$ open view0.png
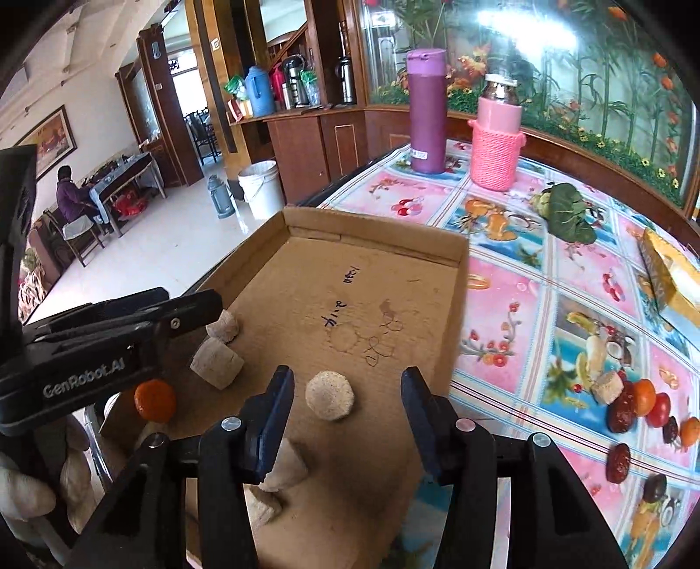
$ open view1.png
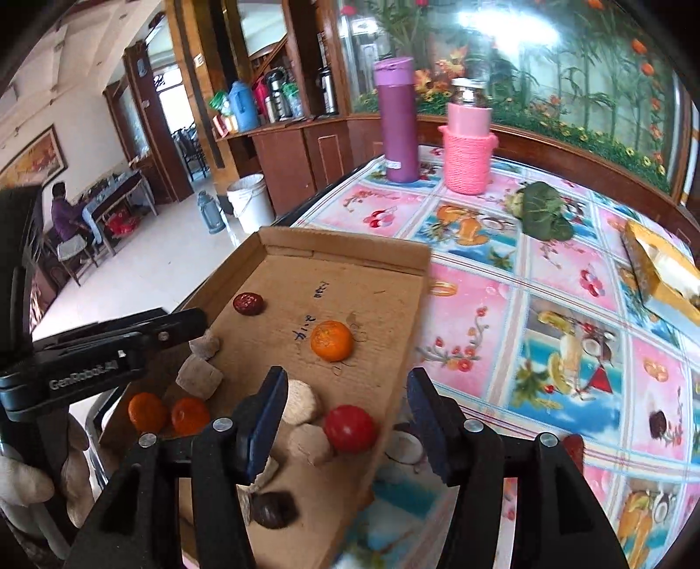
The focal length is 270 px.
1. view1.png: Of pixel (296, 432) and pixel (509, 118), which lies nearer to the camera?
Pretty sure it's pixel (296, 432).
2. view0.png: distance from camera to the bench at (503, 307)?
Looks like 20.9 cm.
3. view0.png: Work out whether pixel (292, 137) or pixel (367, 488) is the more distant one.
Pixel (292, 137) is deeper.
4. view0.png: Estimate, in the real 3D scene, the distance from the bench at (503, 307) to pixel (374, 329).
Close to 11.9 cm.
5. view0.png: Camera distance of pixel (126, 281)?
I'd say 166.3 cm.
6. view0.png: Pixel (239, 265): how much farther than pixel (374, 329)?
My estimate is 4.3 cm.
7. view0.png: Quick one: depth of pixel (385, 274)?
Depth: 24.5 cm.
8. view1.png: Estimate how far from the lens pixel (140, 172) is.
It's about 241.8 cm away.
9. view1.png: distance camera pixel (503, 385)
It's roughly 17.2 cm from the lens.
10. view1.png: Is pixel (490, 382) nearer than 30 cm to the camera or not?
yes
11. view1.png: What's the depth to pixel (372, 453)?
About 15.5 cm.
